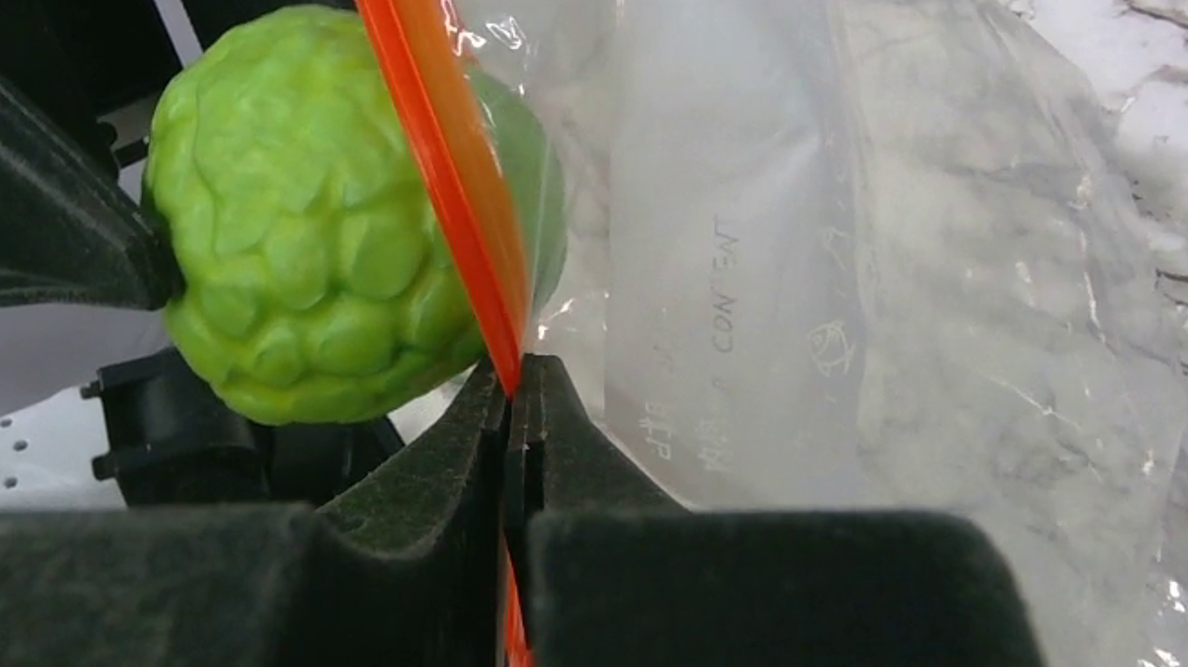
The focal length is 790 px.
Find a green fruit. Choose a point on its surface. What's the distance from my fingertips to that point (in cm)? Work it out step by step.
Where the fingertips would meet: at (520, 367), depth: about 14.9 cm
Green fruit: at (318, 314), depth: about 12.0 cm
Ahead = object depth - fingertip depth = 12.0 - 14.9 = -2.9 cm
Right of the fingertips: about -3.0 cm
Down from the fingertips: about -1.2 cm
Straight-line distance = sqrt(ahead^2 + right^2 + down^2) = sqrt((-2.9)^2 + (-3.0)^2 + (-1.2)^2) = 4.3 cm
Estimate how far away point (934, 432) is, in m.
0.298
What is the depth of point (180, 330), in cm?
12.6
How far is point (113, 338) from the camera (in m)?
0.701
